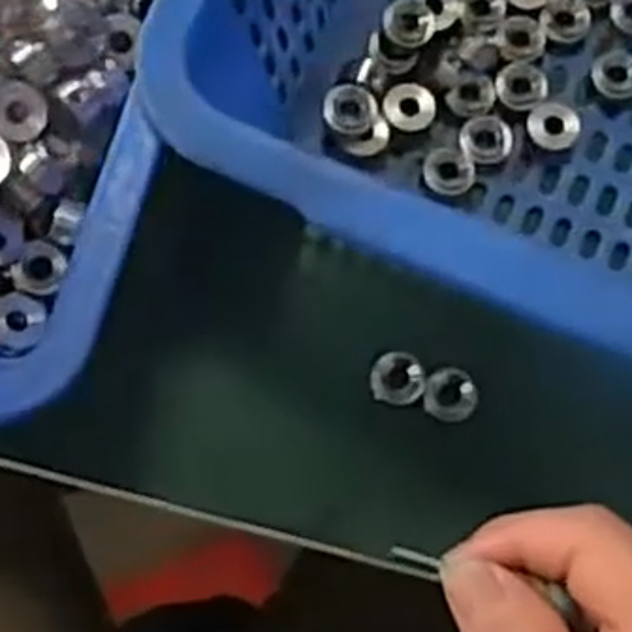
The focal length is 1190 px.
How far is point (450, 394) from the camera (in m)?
0.435
